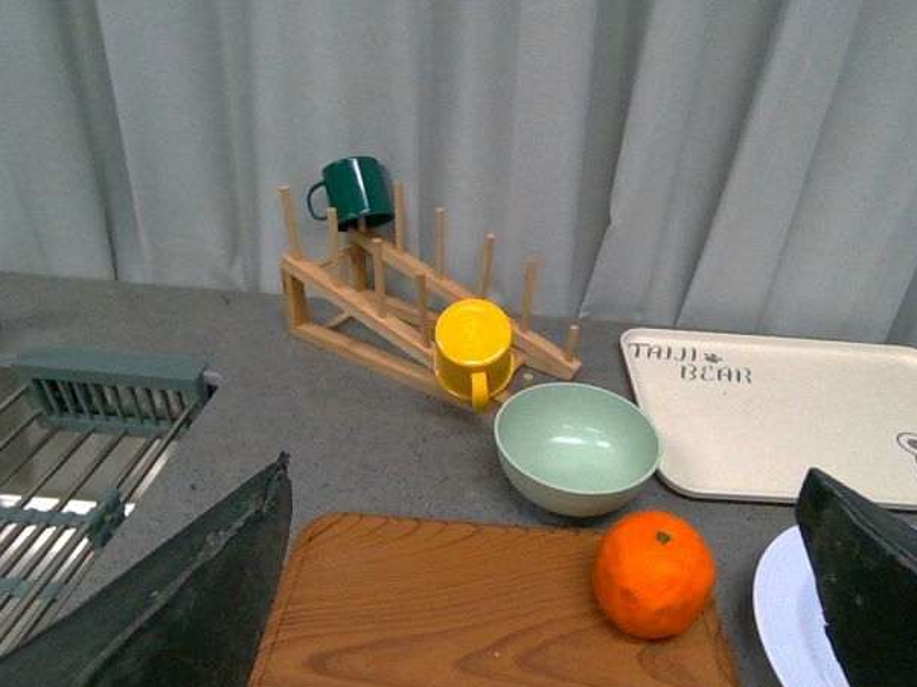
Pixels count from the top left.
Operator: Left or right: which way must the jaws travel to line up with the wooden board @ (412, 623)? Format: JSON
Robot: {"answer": "left"}
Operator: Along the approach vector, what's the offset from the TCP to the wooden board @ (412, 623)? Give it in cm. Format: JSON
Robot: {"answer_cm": 18.2}
